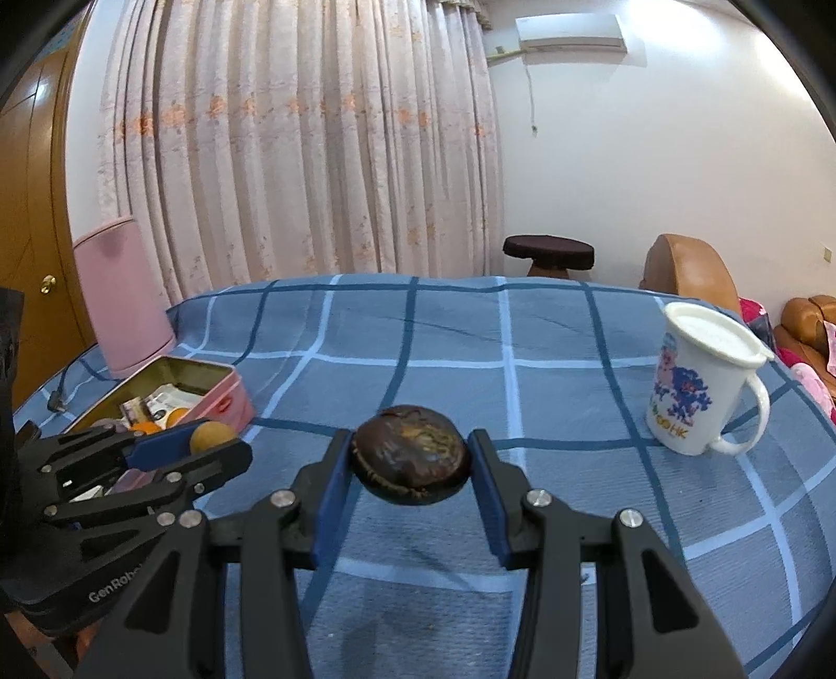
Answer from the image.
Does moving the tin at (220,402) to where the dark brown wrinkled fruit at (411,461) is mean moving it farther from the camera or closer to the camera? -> closer
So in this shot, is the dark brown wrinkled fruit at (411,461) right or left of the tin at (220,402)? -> right
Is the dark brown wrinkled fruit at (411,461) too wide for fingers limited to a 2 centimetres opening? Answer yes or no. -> yes
